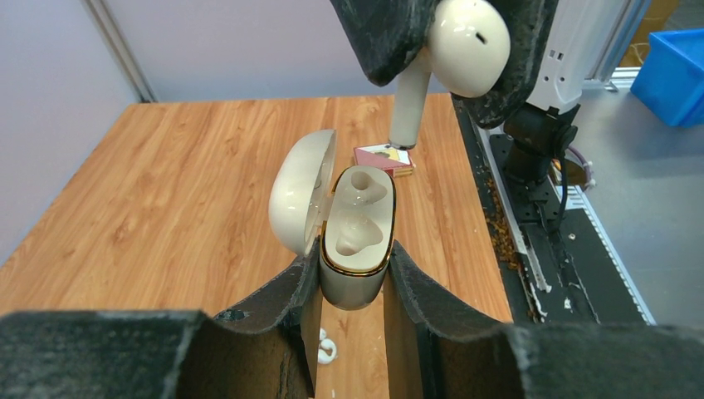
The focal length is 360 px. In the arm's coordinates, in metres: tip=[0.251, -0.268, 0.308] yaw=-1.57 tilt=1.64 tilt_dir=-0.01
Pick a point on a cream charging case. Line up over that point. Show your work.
Cream charging case: at (357, 241)
Going straight down, the gripper lands at: (355, 244)
Offset right in the picture: about 0.004 m
Offset up in the picture: about -0.022 m
Picture right, in the arm's axes = (cos(yaw), sin(yaw)) = (cos(-1.57), sin(-1.57)) = (0.001, -1.000)
Picture up, in the arm's axes = (-sin(yaw), cos(yaw)) = (1.000, 0.001)
Move = offset right * picture right + offset up * picture up = 0.004 * (0.001, -1.000) + (-0.022) * (1.000, 0.001) = (-0.022, -0.004) m
Goal = tip + move = (0.251, -0.268) + (-0.022, -0.004) = (0.229, -0.272) m
Length of the move = sqrt((-0.022)^2 + (-0.004)^2) = 0.022 m
Lined up already (within 0.02 m)? 0.022 >= 0.02, so no
